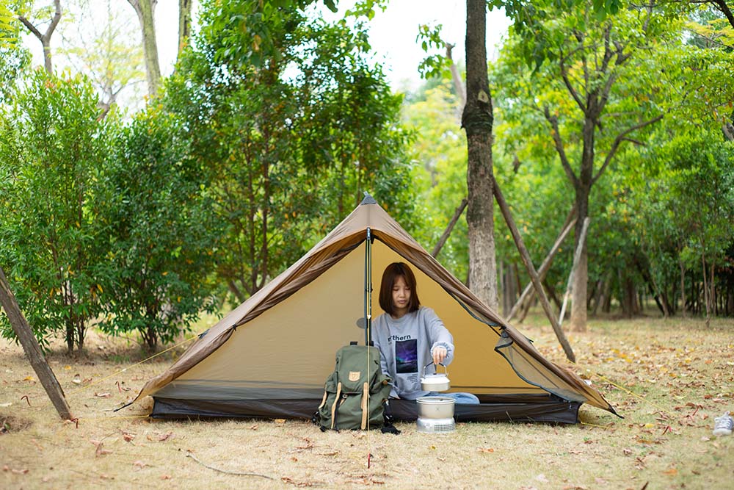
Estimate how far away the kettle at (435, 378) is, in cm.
453.1
